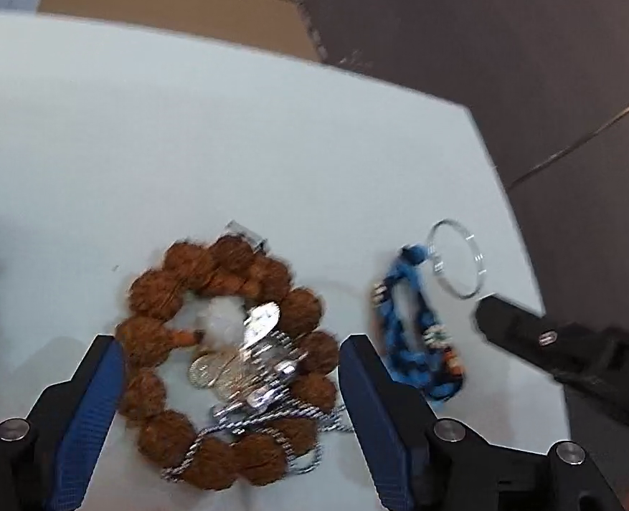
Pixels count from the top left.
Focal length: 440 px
what depth is the point at (188,122) at
Report lengths in centimeters.
=> about 19.0 centimeters
At what distance from the camera does the point at (97,163) appear? Report lengths in centimeters.
=> about 15.7 centimeters
how far is it the point at (105,9) to the point at (516,389)
Report lengths in centimeters.
=> about 93.0 centimeters
Which object lies further away from the lens, the point at (516,389) or the point at (308,16)?
=> the point at (308,16)
What is the distance between the camera and the point at (105,9)? Report lengths in centimeters.
=> about 72.7 centimeters
From the camera, how far is the point at (244,297)? Report lengths in centimeters.
=> about 15.9 centimeters
